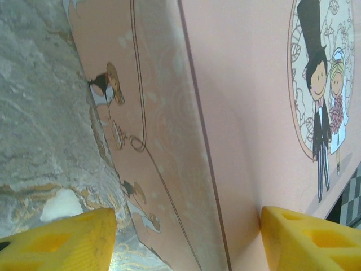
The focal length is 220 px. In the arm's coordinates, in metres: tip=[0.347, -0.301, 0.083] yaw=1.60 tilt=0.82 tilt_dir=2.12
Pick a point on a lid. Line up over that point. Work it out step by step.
Lid: pixel (242, 84)
Spot straight below the gripper: (186, 219)
Gap right in the picture: about 0.007 m
Gap up in the picture: about 0.053 m
Picture right, in the arm's axes = (cos(yaw), sin(yaw)) = (cos(1.60), sin(1.60)) = (-0.029, 1.000)
Picture up, in the arm's axes = (-sin(yaw), cos(yaw)) = (-1.000, -0.029)
Move = gap right * picture right + gap up * picture up = 0.007 * (-0.029, 1.000) + 0.053 * (-1.000, -0.029) = (-0.053, 0.005) m
New position = tip + move = (0.347, -0.301) + (-0.053, 0.005) = (0.294, -0.296) m
Length of the move = sqrt((-0.053)^2 + 0.005^2) = 0.053 m
Lined up already (within 0.02 m)? 0.053 >= 0.02, so no
